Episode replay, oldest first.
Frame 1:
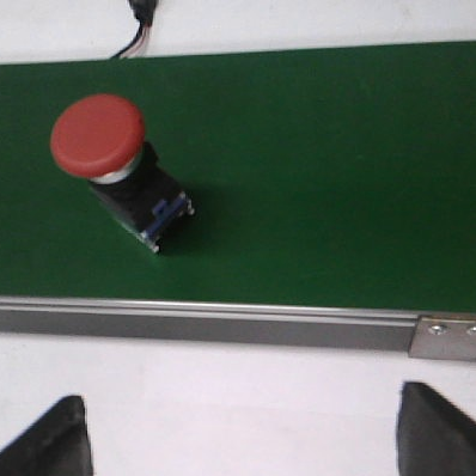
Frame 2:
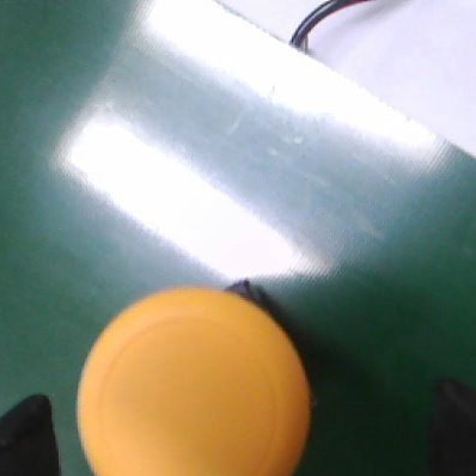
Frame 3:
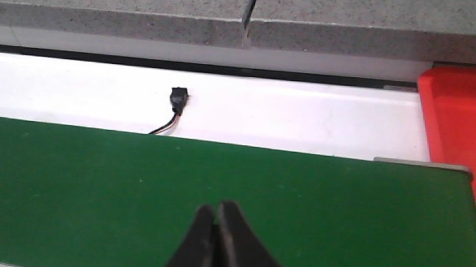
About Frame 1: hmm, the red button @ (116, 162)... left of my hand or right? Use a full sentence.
The red button @ (116, 162) is positioned to the gripper's left.
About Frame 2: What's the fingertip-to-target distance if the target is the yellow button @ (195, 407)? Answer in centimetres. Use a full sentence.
The straight-line distance between the gripper tips and the yellow button @ (195, 407) is 2.2 cm.
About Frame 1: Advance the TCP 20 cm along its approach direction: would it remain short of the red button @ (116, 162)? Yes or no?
No.
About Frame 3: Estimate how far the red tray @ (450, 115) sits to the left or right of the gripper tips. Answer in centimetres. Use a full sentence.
The left-right offset of the red tray @ (450, 115) with respect to the end effector is 26.7 cm to the right.
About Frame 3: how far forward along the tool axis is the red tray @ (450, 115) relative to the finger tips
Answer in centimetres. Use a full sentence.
The approach-axis offset between the TCP and the red tray @ (450, 115) is 34.5 cm.
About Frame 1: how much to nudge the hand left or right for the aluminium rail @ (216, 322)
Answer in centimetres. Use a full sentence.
Measured sideways from the fingers, the position of the aluminium rail @ (216, 322) is 1.4 cm to the left.
